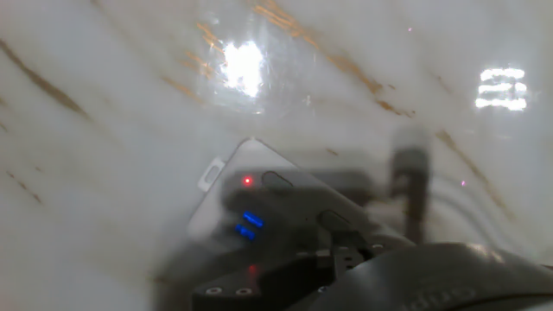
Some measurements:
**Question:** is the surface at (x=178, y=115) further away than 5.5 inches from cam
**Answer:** Yep.

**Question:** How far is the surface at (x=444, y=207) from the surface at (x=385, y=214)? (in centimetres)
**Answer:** Straight line: 4.2 centimetres.

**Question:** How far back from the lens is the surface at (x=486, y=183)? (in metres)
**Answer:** 0.272 metres or so.

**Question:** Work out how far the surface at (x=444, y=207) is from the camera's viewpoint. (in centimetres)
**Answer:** 27.1 centimetres, roughly.

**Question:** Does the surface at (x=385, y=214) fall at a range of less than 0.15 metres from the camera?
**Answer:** Nope.

